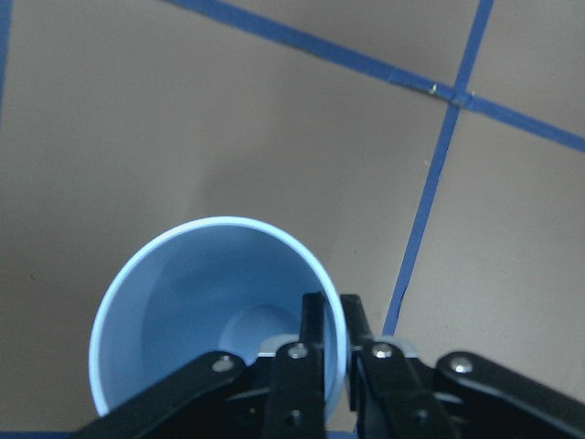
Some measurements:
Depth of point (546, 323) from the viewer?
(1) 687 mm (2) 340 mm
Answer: (2) 340 mm
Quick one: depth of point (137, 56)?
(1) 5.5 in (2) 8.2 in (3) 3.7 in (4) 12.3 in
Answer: (2) 8.2 in
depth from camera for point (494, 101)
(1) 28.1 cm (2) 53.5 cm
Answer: (1) 28.1 cm
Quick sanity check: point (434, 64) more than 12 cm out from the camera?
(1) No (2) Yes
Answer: (2) Yes
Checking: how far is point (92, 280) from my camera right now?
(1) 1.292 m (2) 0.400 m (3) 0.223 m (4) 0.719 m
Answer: (3) 0.223 m
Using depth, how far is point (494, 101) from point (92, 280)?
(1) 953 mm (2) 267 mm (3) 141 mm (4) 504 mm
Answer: (2) 267 mm
